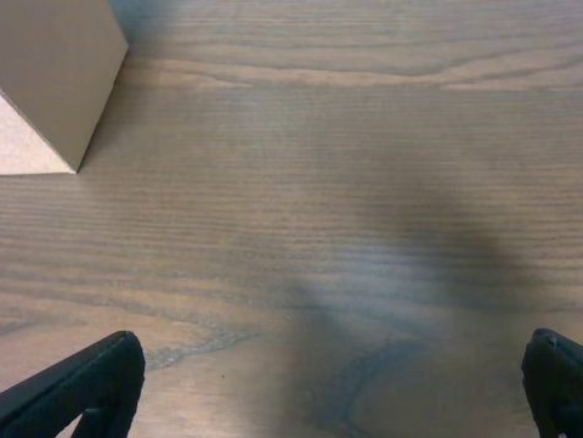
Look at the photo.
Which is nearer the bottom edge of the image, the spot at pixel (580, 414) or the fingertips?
The spot at pixel (580, 414).
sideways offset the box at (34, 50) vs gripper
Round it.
Left 6 in.
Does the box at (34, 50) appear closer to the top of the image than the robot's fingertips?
Yes.
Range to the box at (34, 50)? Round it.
Approximately 8 in.
